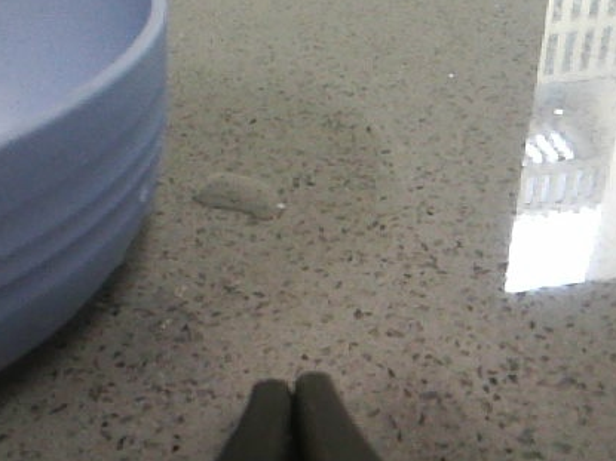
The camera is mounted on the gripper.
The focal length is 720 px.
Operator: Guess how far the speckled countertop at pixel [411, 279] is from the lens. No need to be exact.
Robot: approx. 19 cm
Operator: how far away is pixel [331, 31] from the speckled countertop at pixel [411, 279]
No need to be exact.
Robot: approx. 17 cm
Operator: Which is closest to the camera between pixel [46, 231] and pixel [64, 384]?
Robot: pixel [46, 231]
